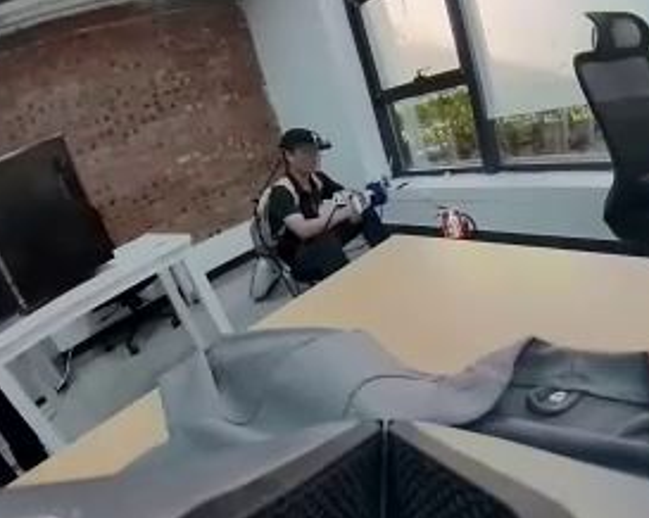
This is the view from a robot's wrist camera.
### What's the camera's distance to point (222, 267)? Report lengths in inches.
127.6 in

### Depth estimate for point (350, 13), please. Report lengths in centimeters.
234.8 cm

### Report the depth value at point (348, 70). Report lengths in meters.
2.455 m

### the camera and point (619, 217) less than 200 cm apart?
Yes

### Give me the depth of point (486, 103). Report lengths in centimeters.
193.4 cm

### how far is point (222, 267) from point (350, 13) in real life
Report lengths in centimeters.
235.6 cm

